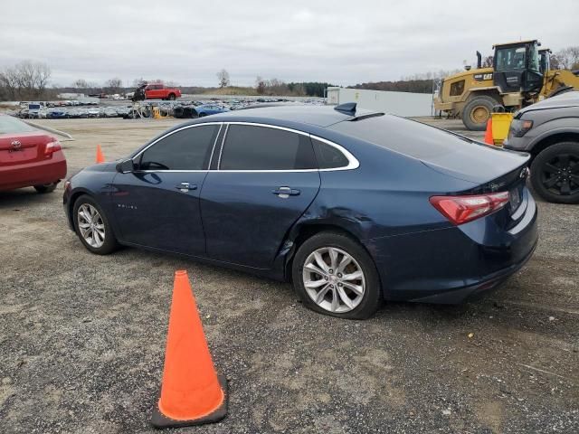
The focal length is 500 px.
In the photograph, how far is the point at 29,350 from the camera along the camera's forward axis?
343 cm

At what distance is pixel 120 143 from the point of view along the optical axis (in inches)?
762

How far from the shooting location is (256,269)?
161 inches

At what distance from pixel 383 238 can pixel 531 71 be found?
17746 millimetres

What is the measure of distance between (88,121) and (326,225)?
1643 inches

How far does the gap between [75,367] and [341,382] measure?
1.70m

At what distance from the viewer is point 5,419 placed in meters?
2.72

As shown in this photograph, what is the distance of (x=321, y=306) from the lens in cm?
377

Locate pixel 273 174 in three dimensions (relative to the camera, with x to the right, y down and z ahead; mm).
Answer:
(-123, -334, 3877)

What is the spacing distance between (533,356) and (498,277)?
527 mm

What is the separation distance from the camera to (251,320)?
12.4 ft

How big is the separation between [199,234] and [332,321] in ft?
4.66

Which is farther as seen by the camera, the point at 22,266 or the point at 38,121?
the point at 38,121

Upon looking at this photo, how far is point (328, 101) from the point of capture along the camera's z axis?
35094 mm

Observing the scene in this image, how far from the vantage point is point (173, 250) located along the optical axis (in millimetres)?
4605

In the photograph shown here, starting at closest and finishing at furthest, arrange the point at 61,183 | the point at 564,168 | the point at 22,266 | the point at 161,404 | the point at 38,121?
the point at 161,404 < the point at 22,266 < the point at 564,168 < the point at 61,183 < the point at 38,121

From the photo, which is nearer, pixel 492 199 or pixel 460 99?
pixel 492 199

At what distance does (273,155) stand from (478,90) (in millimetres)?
18074

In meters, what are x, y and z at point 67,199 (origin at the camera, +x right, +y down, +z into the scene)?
(-2.48, -0.20, 5.55)

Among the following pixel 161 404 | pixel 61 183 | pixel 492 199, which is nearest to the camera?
pixel 161 404

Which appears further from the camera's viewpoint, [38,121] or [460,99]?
[38,121]

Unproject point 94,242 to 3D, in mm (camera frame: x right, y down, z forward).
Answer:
(-2114, 280, 5402)

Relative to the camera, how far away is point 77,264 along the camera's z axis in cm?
514
